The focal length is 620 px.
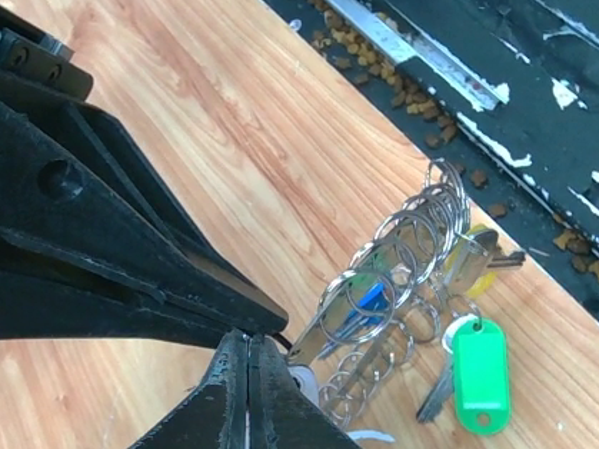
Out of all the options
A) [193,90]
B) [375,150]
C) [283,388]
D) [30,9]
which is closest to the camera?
[283,388]

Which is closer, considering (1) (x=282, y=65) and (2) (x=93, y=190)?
(2) (x=93, y=190)

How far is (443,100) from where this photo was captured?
31.9 cm

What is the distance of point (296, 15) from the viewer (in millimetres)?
412

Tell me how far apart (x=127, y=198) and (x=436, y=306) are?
9.4cm

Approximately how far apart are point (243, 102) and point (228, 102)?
0.01 meters

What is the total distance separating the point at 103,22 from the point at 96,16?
0.01 meters

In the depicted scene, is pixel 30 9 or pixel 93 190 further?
pixel 30 9

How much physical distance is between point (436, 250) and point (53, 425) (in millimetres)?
303

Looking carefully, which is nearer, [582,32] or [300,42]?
[582,32]

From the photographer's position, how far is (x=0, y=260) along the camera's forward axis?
113 millimetres

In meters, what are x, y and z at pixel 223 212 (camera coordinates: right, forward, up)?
(-0.045, 0.363, 0.007)

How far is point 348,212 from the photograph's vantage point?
0.32 m

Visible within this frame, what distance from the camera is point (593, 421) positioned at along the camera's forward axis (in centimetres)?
24.2

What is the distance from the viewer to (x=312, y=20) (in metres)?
0.40

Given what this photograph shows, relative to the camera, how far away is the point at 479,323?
0.27 m

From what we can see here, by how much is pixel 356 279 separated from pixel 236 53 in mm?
266

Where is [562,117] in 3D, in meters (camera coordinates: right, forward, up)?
(0.116, 0.287, 0.047)

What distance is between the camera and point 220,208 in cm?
36.6

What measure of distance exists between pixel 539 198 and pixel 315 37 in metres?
0.17

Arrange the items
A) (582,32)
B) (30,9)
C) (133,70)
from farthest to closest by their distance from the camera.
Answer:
(30,9) > (133,70) > (582,32)

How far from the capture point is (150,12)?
45.5cm

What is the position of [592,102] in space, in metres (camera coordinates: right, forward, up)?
(0.127, 0.283, 0.053)
